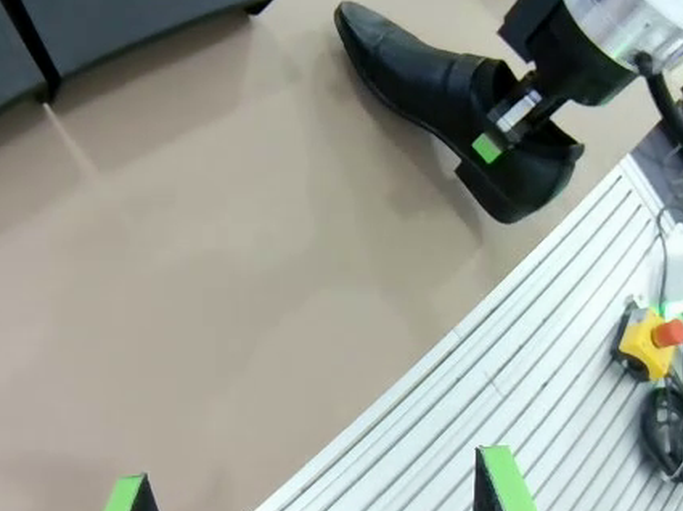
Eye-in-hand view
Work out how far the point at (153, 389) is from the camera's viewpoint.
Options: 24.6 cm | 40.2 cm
40.2 cm
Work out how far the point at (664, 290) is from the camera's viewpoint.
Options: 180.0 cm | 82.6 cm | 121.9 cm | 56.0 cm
82.6 cm
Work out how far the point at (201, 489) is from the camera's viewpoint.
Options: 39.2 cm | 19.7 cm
39.2 cm
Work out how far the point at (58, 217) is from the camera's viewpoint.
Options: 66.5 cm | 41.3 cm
41.3 cm
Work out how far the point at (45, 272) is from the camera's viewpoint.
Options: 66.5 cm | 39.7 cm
39.7 cm
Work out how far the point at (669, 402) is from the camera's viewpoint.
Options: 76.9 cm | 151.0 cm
76.9 cm
